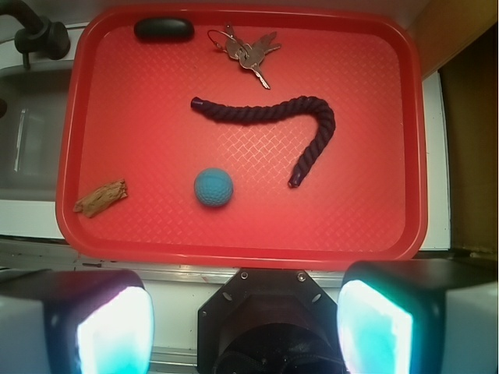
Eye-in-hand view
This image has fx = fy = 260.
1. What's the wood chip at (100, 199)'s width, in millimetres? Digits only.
25
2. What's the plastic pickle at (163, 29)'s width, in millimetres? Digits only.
29
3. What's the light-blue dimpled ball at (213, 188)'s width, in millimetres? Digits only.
43
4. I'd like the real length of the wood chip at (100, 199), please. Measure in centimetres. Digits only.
6.8
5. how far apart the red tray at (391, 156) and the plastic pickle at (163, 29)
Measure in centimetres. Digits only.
31.8
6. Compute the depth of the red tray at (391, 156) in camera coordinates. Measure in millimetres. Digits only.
302
